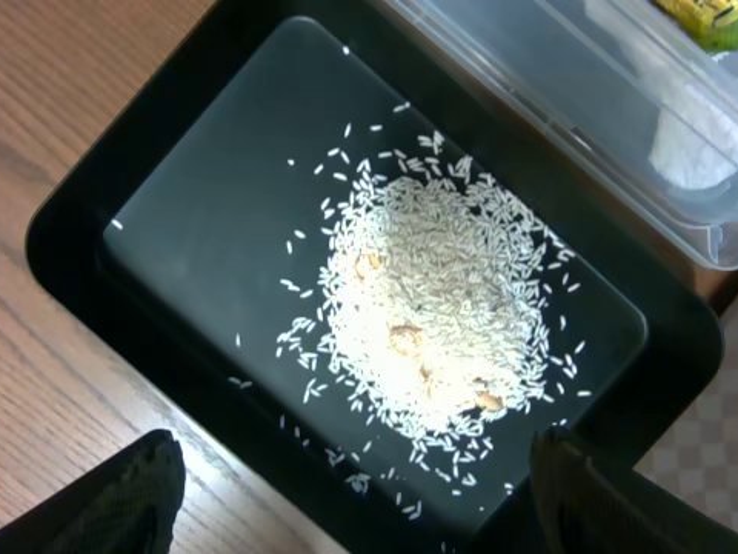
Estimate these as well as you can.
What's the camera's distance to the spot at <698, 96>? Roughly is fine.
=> About 16 centimetres.
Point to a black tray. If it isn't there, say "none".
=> <189, 231>
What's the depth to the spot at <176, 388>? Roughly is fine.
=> About 22 centimetres.
